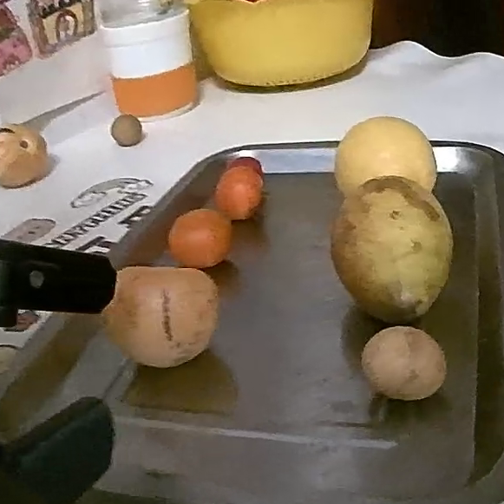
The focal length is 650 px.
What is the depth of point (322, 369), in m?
0.250
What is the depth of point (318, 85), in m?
0.630
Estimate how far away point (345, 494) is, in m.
0.177
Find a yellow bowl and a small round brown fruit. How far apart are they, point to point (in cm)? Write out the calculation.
Yellow bowl: pixel (283, 39), depth: about 56.9 cm
Small round brown fruit: pixel (403, 363), depth: about 21.7 cm
Gap in the image plane: about 23.7 cm
Depth gap = 56.9 - 21.7 = 35.2 cm
Straight-line distance = sqrt(gap in the image plane^2 + depth gap^2) = sqrt(23.7^2 + 35.2^2) = 42.4 cm
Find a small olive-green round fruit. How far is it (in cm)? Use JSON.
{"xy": [128, 133], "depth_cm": 52.0}
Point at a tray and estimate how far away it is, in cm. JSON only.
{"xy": [273, 427], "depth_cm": 22.4}
